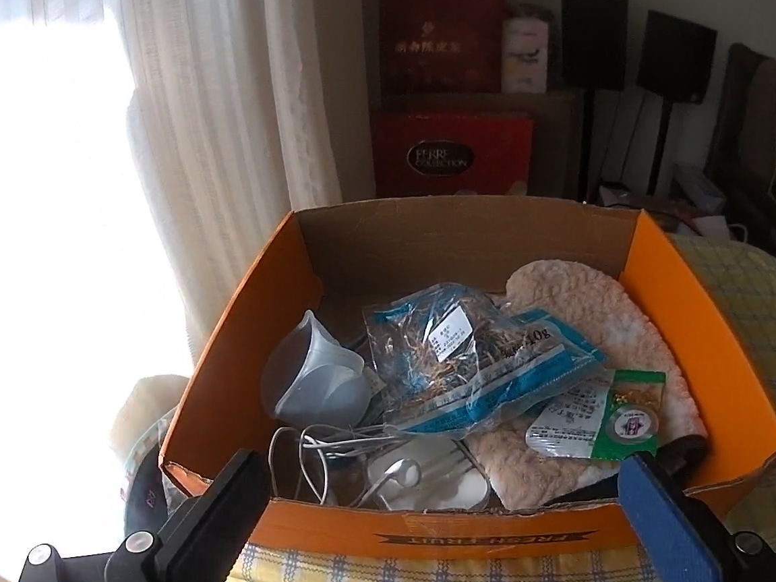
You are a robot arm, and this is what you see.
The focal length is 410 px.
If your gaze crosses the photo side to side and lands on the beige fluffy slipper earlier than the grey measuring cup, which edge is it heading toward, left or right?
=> Left.
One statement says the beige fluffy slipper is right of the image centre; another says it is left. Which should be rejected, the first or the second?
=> The second.
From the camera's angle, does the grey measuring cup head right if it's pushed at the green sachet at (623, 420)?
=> Yes.
